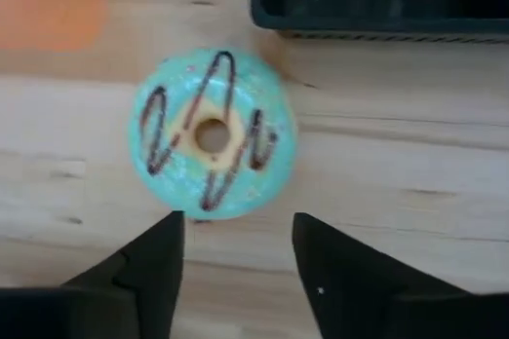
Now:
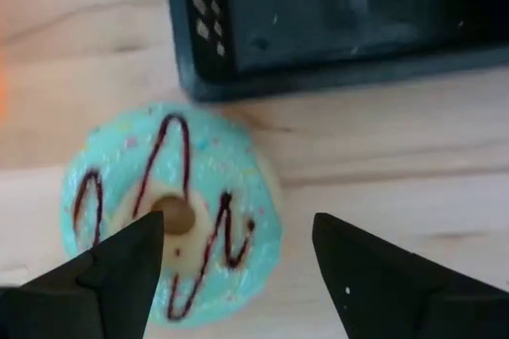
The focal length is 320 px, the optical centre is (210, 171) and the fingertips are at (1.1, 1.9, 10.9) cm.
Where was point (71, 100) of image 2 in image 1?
[150, 36]
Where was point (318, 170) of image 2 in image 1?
[328, 121]
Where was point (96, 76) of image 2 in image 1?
[171, 20]
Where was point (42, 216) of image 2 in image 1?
[110, 122]
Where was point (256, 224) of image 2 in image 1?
[278, 137]
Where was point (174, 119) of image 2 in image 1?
[224, 55]
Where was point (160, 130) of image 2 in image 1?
[213, 62]
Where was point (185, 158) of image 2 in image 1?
[230, 83]
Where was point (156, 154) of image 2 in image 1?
[208, 79]
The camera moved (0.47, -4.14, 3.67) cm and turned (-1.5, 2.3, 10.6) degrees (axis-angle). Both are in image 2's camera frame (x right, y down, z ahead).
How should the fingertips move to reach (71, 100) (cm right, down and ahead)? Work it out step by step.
Match in image 1: (150, 36)
Lens distortion: small
Without the rotation = (150, 36) rotated by (1.5, -2.3, -10.6) degrees = (111, 40)
Shift in y = 40 - 100 = -60 px
Pixels from centre = 40 - 171 = -131 px
Depth = (focal length * move down - pixels from centre * move ahead) / shift = (320 * (-4.14) - (-131) * 3.67) / (-60) = (-1324.8 - (-480.77)) / (-60) = -844.03 / (-60) = 14.1 cm
Right of the camera = (x - centre x) * depth / focal length = (71 - 210) * 14.1 / 320 = -6.1 cm
Down from the camera = (y - centre y) * depth / focal length = (100 - 171) * 14.1 / 320 = -3.1 cm
From the fingertips = (right, down, depth) - fingertips = (-6.1, -3.1, 14.1) - (1.1, 1.9, 10.9) = (-7.2, -5.0, 3.2) cm
Would the fingertips close on that exact spot? no
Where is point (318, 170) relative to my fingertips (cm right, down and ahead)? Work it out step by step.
Match in image 1: (328, 121)
Lens distortion: small
Without the rotation = (328, 121) rotated by (1.5, -2.3, -10.6) degrees = (302, 94)
Shift in y = 94 - 170 = -76 px
Pixels from centre = 94 - 171 = -77 px
Depth = (focal length * move down - pixels from centre * move ahead) / shift = (320 * (-4.14) - (-77) * 3.67) / (-76) = (-1324.8 - (-282.59)) / (-76) = -1042.21 / (-76) = 13.7 cm
Right of the camera = (x - centre x) * depth / focal length = (318 - 210) * 13.7 / 320 = 4.6 cm
Down from the camera = (y - centre y) * depth / focal length = (170 - 171) * 13.7 / 320 = 0.0 cm
From the fingertips = (right, down, depth) - fingertips = (4.6, 0.0, 13.7) - (1.1, 1.9, 10.9) = (3.5, -1.9, 2.8) cm
Would the fingertips close on that exact spot? no
